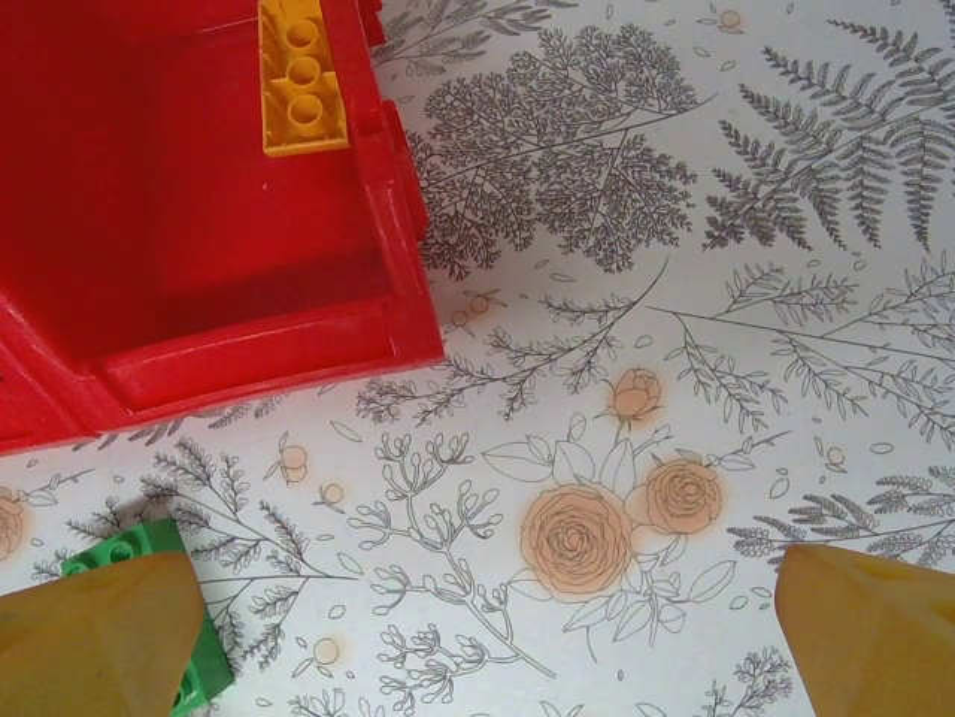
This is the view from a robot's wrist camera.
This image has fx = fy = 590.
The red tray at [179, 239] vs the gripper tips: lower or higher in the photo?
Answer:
higher
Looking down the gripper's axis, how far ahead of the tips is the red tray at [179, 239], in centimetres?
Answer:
16.1
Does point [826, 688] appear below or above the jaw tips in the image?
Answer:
below
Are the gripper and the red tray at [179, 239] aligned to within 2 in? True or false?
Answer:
false
